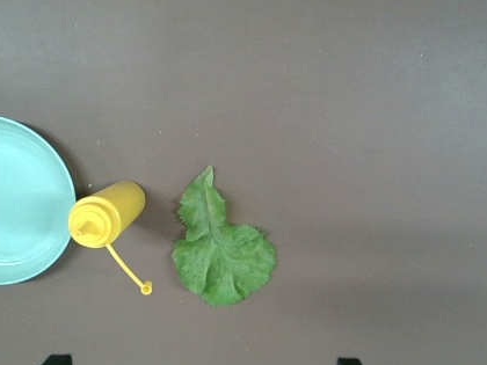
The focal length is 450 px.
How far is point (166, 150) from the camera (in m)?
0.529
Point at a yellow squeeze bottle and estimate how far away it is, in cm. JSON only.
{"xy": [100, 217], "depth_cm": 39.1}
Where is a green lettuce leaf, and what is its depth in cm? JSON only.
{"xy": [226, 261], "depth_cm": 54.6}
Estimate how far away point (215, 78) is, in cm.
51.5
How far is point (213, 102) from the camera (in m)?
0.521
